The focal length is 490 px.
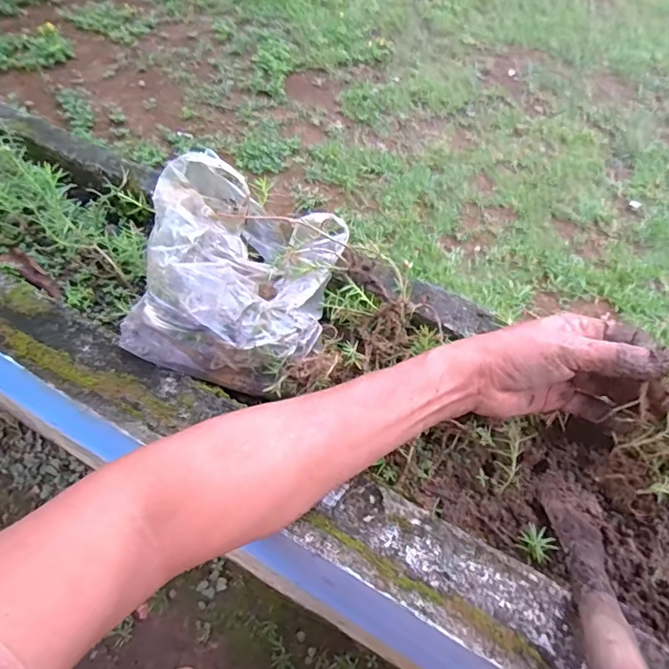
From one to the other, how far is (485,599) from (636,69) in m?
2.46

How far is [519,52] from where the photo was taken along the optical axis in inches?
84.40

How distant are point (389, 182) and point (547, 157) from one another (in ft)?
1.93

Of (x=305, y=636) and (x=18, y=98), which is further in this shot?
(x=18, y=98)

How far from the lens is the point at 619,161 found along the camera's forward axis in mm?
1759

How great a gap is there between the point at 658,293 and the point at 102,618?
158.1cm

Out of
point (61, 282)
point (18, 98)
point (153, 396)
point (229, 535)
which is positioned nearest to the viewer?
point (229, 535)

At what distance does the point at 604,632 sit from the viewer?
0.27 meters

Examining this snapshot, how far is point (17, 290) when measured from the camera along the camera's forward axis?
0.40 m

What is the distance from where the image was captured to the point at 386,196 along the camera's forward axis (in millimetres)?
1557

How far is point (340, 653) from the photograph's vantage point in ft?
3.72

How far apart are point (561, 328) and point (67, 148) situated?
524 millimetres

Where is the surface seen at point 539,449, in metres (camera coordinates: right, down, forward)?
(0.182, 0.105, 0.455)

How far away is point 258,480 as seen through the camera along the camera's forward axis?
284 mm

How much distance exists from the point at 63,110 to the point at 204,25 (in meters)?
0.80

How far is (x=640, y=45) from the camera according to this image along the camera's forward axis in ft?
7.32

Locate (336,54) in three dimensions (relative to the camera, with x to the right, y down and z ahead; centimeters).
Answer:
(0.0, -115.4, 205.1)

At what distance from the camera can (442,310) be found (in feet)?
1.49

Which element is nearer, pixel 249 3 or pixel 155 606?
pixel 155 606

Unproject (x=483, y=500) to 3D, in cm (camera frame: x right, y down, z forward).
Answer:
(11.6, 13.2, 39.5)

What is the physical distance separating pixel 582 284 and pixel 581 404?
3.788 ft

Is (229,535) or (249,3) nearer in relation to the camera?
(229,535)

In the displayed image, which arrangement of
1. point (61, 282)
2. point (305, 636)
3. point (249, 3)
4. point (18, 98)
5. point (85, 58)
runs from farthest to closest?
point (249, 3)
point (85, 58)
point (18, 98)
point (305, 636)
point (61, 282)
